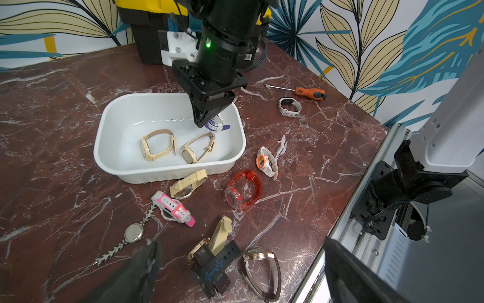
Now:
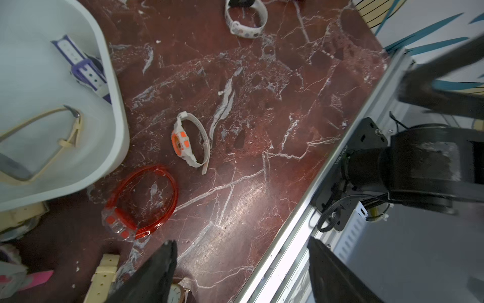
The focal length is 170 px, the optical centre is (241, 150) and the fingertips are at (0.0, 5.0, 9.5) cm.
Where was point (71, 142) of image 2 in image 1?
[210, 150]
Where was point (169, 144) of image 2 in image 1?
[254, 164]
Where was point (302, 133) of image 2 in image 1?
[334, 167]
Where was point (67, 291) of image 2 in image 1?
[200, 237]
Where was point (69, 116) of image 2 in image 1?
[208, 139]
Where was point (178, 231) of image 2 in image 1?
[260, 215]
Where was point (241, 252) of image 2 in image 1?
[303, 240]
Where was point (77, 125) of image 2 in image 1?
[212, 142]
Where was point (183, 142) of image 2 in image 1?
[265, 159]
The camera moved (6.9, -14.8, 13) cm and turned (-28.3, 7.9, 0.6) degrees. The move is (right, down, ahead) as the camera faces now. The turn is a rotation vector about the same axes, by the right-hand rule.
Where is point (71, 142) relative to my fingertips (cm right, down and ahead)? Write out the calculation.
In image 1: (210, 150)
Lens distortion: small
With the camera's turn undone = (210, 150) rotated by (28.3, -7.9, -0.6) degrees = (178, 57)
Disparity in x = 178 - 71 = 107 px
Pixels from centre = 178 - 241 = -63 px
Depth = (focal length * move right - pixels from centre * move ahead) / disparity = (170 * 6.9 - (-63) * 13) / 107 = (1173 - (-819)) / 107 = 1992 / 107 = 18.6 cm
Right of the camera = (x - centre x) * depth / focal length = (71 - 241) * 18.6 / 170 = -18.6 cm
Down from the camera = (y - centre y) * depth / focal length = (142 - 150) * 18.6 / 170 = -0.9 cm
From the fingertips = (right, down, depth) - fingertips = (-18.6, -0.9, 18.6) - (0.0, 5.0, 9.5) = (-18.6, -5.9, 9.1) cm
Between the fingers? no
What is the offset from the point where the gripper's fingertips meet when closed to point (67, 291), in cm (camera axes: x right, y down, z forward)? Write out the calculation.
In image 1: (200, 237)
Lens distortion: small
With the camera's turn undone = (200, 237) rotated by (28.3, -7.9, -0.6) degrees = (180, 148)
Disparity in y = 148 - 291 = -143 px
Pixels from centre = 148 - 150 = -2 px
Depth = (focal length * move down - pixels from centre * move ahead) / disparity = (170 * (-14.8) - (-2) * 13) / (-143) = (-2516 - (-26)) / (-143) = -2490 / (-143) = 17.4 cm
Right of the camera ~ -18.0 cm
Down from the camera ~ 13.6 cm
From the fingertips = (right, down, depth) - fingertips = (-18.0, 13.6, 17.4) - (0.0, 5.0, 9.5) = (-18.0, 8.6, 7.9) cm
Between the fingers? no
